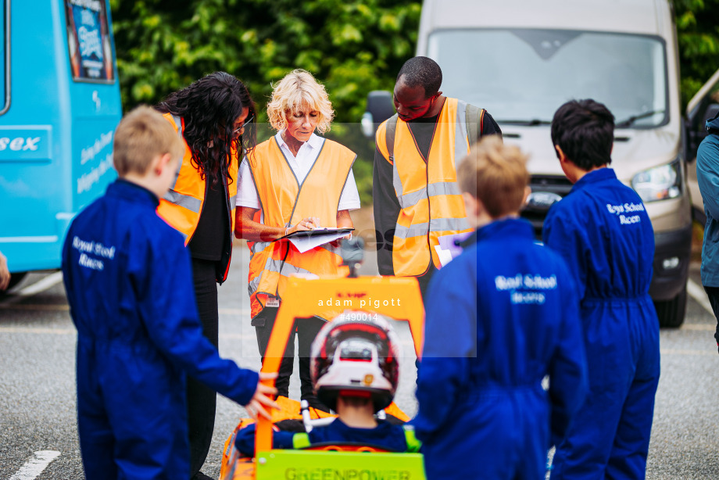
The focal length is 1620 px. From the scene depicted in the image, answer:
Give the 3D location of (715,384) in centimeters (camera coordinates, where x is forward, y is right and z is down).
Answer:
(1152, 254, 103)

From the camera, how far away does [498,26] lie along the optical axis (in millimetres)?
14672

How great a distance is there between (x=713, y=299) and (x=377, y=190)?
182cm

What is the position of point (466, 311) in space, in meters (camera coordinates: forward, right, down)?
(4.56, 0.30, 0.20)

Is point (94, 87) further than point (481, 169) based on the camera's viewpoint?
Yes

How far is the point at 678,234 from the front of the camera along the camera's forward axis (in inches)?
533

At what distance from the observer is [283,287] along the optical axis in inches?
304

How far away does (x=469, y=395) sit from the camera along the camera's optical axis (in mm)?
4719

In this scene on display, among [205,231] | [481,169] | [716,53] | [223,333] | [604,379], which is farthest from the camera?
[716,53]

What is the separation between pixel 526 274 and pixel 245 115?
9.81ft

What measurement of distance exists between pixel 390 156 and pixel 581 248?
2206mm

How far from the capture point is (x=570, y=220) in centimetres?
605

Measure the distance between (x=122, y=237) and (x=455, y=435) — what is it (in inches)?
49.8

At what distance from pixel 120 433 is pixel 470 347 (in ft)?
4.41

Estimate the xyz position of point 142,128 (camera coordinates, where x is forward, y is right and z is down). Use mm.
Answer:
(5293, -710, -364)

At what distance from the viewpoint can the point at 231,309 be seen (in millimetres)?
16062

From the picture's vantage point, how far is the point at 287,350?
816 cm

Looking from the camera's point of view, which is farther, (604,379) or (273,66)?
(273,66)

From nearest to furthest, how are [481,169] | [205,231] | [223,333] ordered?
[481,169] → [205,231] → [223,333]

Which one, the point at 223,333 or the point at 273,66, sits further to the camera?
the point at 273,66

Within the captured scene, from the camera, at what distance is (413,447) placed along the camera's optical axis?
591 cm

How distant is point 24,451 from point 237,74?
17.0 meters

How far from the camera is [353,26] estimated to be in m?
24.2
